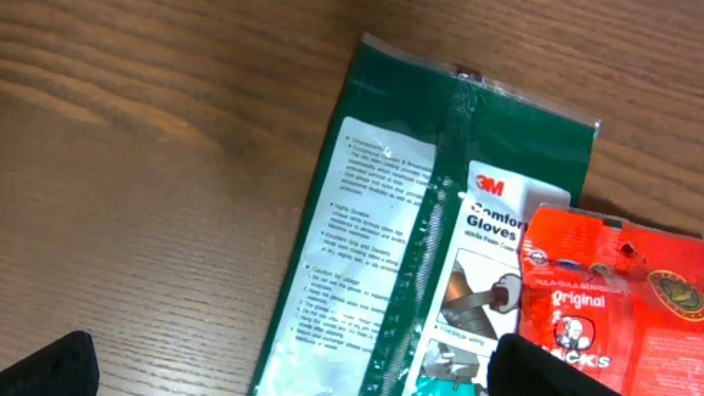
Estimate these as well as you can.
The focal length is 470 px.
<question>If the arm slides the green pack at (440, 148) to the right in the image, does that move it toward or away from the red snack packet at (625, 281)?
A. away from
B. toward</question>
<answer>B</answer>
<question>If the red snack packet at (625, 281) started tipping sideways toward the green pack at (440, 148), which side of the red snack packet at (625, 281), left or right as the camera sees it, would need a brace?
A. left
B. right</question>
<answer>A</answer>
<question>If the photo were a map with north at the top, would the green pack at (440, 148) be north of the red snack packet at (625, 281)?
A. no
B. yes</question>
<answer>B</answer>
